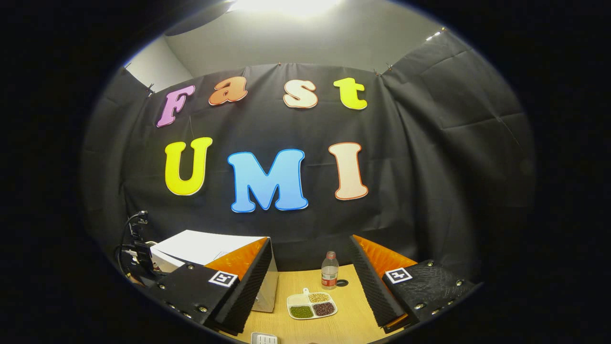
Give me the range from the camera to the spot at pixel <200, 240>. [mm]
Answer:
404 mm
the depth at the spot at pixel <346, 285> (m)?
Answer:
0.415 m
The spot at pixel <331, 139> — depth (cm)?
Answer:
69.7 cm
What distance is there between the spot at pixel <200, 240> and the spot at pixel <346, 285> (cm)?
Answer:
57.2 cm
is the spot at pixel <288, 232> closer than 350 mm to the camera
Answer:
no
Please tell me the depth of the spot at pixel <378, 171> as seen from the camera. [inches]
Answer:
27.4 in
